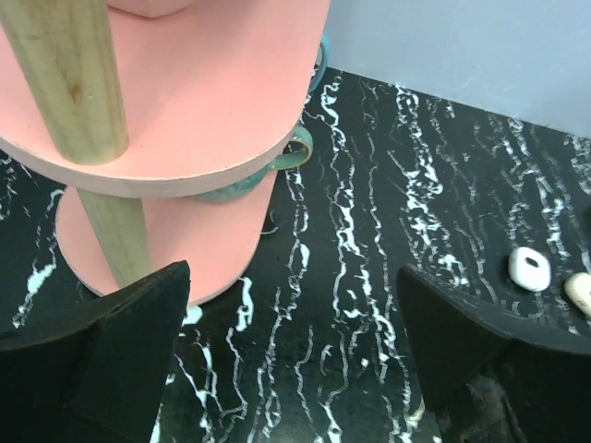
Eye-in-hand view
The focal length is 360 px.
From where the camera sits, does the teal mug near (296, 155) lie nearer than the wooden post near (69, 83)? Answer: no
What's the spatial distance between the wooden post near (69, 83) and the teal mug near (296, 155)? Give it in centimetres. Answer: My estimate is 24.9 centimetres.
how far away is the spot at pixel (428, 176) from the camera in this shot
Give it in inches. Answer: It's 19.6 inches away.
